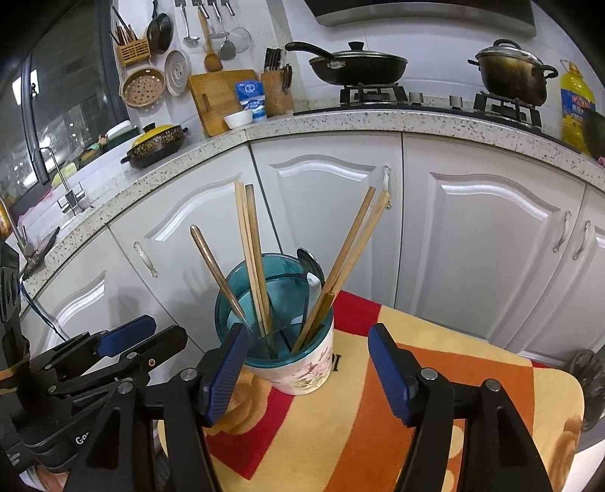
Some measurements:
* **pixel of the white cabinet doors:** (473,242)
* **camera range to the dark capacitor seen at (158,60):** Dark capacitor not found
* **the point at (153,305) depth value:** 51.2 centimetres
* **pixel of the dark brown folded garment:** Can't see any dark brown folded garment
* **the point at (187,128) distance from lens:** 78.1 centimetres
